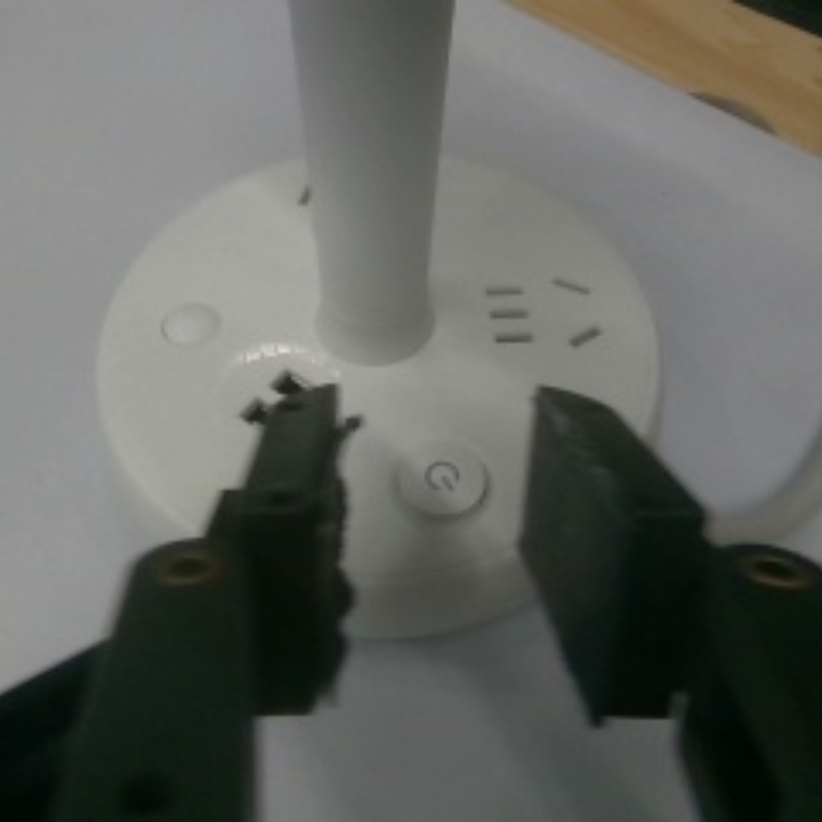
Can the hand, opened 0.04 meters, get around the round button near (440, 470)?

yep

